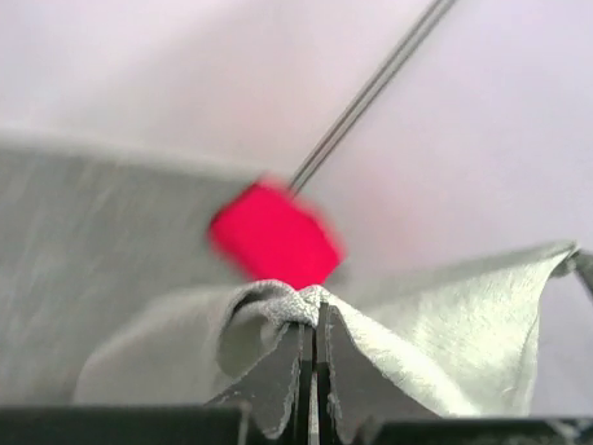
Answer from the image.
how far past the surface at (x=101, y=181) is the surface at (x=259, y=162), depth-wise
(A) 81 millimetres
(B) 292 millimetres
(C) 154 millimetres
-> (B)
how far between the surface at (x=259, y=162) and the surface at (x=412, y=184)
(A) 503 millimetres
(B) 224 millimetres
(C) 335 millimetres
-> (C)
closer one? the surface at (x=412, y=184) / the surface at (x=58, y=246)
(A) the surface at (x=58, y=246)
(B) the surface at (x=412, y=184)
-> (A)
I'd like the distance from the camera to the surface at (x=96, y=98).
(A) 813 millimetres
(B) 3316 millimetres
(C) 1642 millimetres
-> (A)
depth from camera for the surface at (x=455, y=86)
(A) 974 millimetres
(B) 226 millimetres
(C) 469 millimetres
(D) 109 millimetres
-> (A)
What distance separates the surface at (x=547, y=115) from the camera?
(A) 574 millimetres
(B) 851 millimetres
-> (B)
